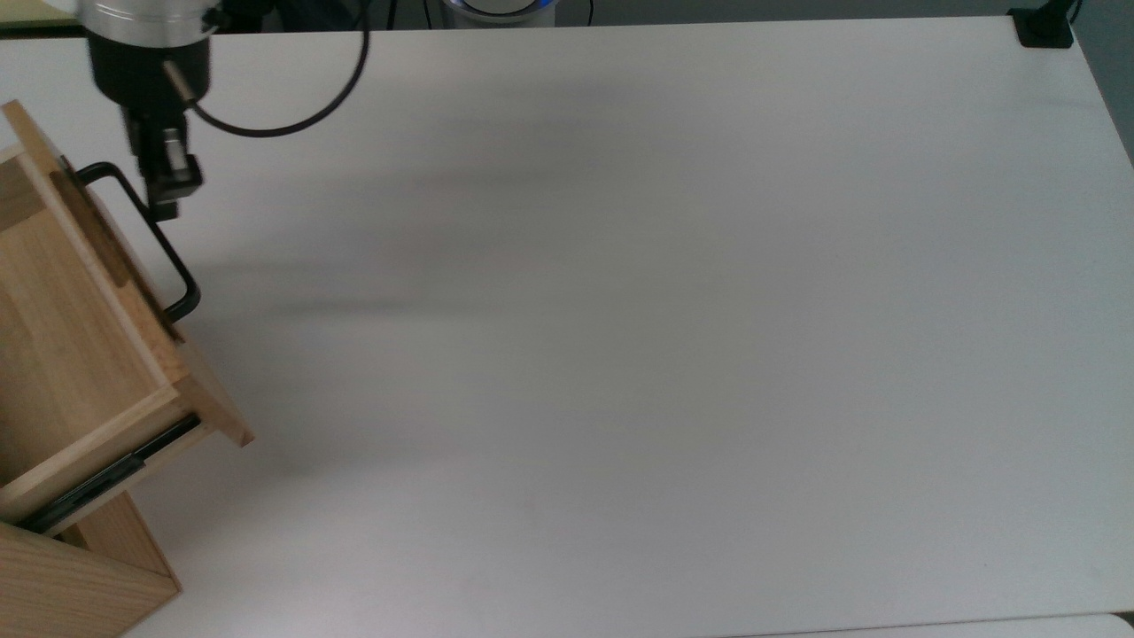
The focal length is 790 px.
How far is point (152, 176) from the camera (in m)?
0.593
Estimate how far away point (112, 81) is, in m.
0.511
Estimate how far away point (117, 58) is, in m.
0.498
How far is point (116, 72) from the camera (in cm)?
50.6
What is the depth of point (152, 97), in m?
0.520
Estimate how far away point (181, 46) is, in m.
0.517
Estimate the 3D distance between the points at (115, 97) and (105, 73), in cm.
1.7
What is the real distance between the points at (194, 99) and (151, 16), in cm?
7.7
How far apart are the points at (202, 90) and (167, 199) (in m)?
0.115
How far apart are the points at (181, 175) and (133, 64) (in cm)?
8.1
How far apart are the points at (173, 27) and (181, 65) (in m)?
0.034
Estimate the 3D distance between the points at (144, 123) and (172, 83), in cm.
5.6
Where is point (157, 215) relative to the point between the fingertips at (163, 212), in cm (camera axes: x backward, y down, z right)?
1.4, 0.5, 0.2
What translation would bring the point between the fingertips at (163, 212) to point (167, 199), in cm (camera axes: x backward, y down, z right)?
2.4, -0.6, 1.6
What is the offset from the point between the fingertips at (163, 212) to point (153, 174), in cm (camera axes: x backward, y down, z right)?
5.2, -2.2, 1.9
